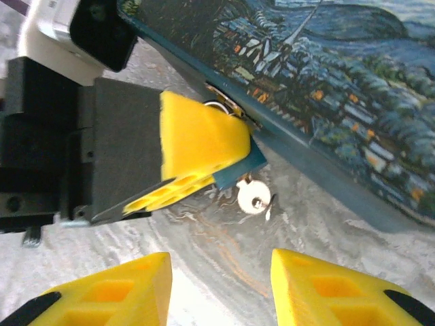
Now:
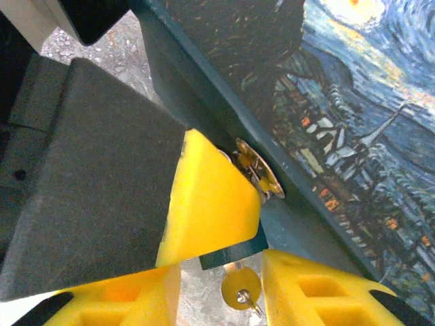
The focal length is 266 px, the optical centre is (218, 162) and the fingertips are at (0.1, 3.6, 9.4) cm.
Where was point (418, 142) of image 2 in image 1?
[340, 20]
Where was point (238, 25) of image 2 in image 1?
[186, 8]
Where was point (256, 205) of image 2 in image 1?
[242, 130]
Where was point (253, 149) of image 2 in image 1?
[213, 86]
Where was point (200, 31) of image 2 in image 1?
[163, 25]
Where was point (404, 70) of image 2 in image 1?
out of view
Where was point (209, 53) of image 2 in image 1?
[169, 36]
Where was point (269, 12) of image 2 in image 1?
out of view
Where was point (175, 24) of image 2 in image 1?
[148, 28]
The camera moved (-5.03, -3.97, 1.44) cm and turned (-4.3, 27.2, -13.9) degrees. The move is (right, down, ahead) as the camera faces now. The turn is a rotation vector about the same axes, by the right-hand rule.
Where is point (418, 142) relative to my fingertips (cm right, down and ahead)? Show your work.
In image 1: (340, 20)
Lens distortion: small
Without the rotation = (340, 20) rotated by (4.3, -27.2, 13.9) degrees = (239, 29)
Parallax in x = 239 - 418 = -179 px
Pixels from centre = 239 - 218 = 21 px
Depth = (focal length · move right - pixels from centre · move ahead) / parallax = (266 · (-5.03) - 21 · 1.44) / (-179) = (-1337.98 - 30.24) / (-179) = -1368.22 / (-179) = 7.6 cm
Right of the camera = (x - centre x) · depth / focal length = (418 - 218) · 7.6 / 266 = 5.7 cm
Down from the camera = (y - centre y) · depth / focal length = (142 - 162) · 7.6 / 266 = -0.6 cm
Offset = (right, down, depth) - fingertips = (5.7, -0.6, 7.6) - (0.1, 3.6, 9.4) = (5.6, -4.2, -1.8) cm
Would the fingertips close on that exact spot? no
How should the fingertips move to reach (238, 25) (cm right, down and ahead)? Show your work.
In image 1: (186, 8)
Lens distortion: small
Without the rotation = (186, 8) rotated by (4.3, -27.2, 13.9) degrees = (88, -69)
Parallax in x = 88 - 238 = -150 px
Pixels from centre = 88 - 218 = -130 px
Depth = (focal length · move right - pixels from centre · move ahead) / parallax = (266 · (-5.03) - (-130) · 1.44) / (-150) = (-1337.98 - (-187.2)) / (-150) = -1150.78 / (-150) = 7.7 cm
Right of the camera = (x - centre x) · depth / focal length = (238 - 218) · 7.7 / 266 = 0.6 cm
Down from the camera = (y - centre y) · depth / focal length = (25 - 162) · 7.7 / 266 = -4.0 cm
Offset = (right, down, depth) - fingertips = (0.6, -4.0, 7.7) - (0.1, 3.6, 9.4) = (0.5, -7.6, -1.7) cm
Would the fingertips close on that exact spot? no
